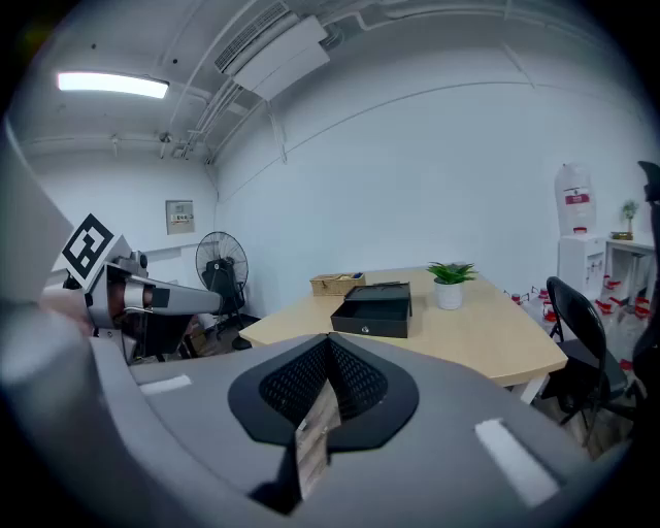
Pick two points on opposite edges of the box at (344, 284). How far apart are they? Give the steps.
True span ≈ 30.2 cm
Edge pixels: (312, 286), (365, 283)
Span in the image = sqrt((365 - 312)^2 + (286 - 283)^2) = 53 px
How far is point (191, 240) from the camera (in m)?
2.003
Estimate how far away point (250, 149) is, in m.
1.731
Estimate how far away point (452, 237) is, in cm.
93.3
